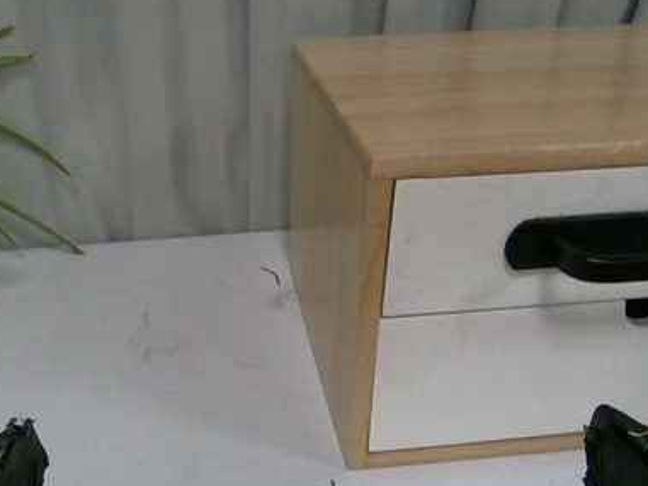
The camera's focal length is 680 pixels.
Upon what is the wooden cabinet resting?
The wooden cabinet is resting on a white surface.
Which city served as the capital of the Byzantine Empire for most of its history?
Constantinople served as the capital of the Byzantine Empire for most of its history.
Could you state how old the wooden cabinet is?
The age of the cabinet cannot be determined from the photograph.
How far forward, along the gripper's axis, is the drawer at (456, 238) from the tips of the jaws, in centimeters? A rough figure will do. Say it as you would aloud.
Twenty-three centimetres.
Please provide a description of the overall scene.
A light wooden cabinet with white fronts and black handles occupies the right side of the view, standing on a marked white surface. Pale grey curtain-like material hangs behind it, and slender green leaves extend in from the left. Dark gripper tips are visible at the two lower corners.
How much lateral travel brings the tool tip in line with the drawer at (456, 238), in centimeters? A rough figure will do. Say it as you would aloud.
Right eleven centimetres.
